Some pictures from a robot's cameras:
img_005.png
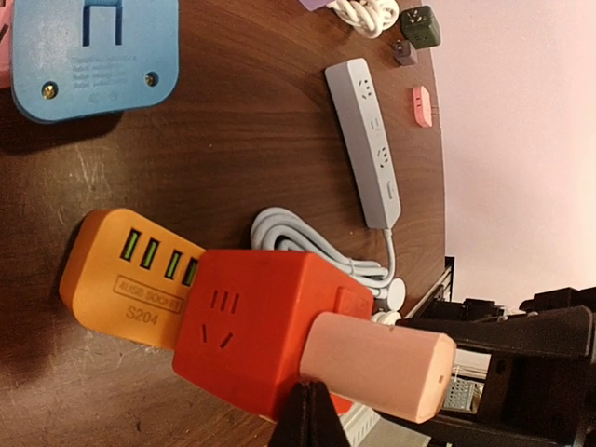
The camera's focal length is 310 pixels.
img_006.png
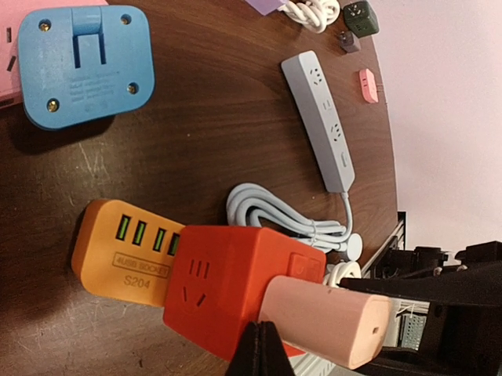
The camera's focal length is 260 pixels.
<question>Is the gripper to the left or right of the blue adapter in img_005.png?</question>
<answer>right</answer>
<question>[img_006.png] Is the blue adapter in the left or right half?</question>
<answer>left</answer>
